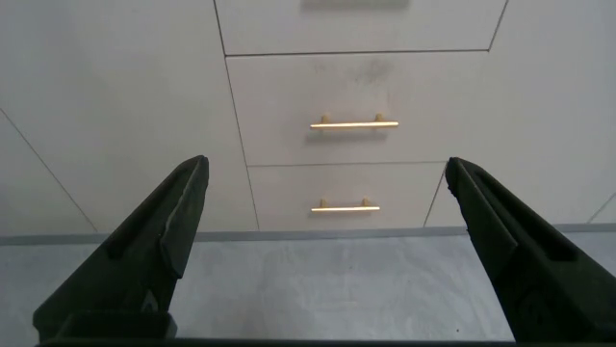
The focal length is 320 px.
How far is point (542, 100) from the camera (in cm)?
56.0
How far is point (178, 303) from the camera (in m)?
0.686
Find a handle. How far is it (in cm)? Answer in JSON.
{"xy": [379, 123], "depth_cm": 57.2}
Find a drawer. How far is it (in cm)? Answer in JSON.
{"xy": [397, 186], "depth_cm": 70.8}
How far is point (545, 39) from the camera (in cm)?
48.1
